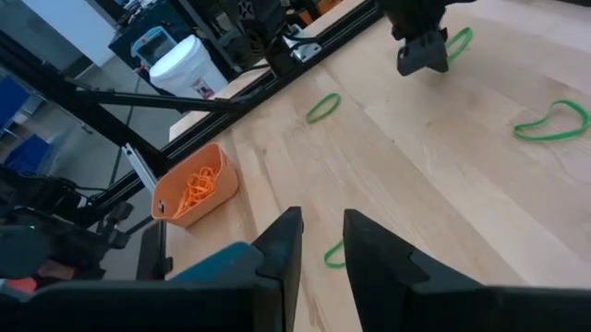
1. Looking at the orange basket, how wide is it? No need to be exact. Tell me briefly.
Looks like 16 cm.
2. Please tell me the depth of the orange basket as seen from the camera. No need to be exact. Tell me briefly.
Roughly 55 cm.
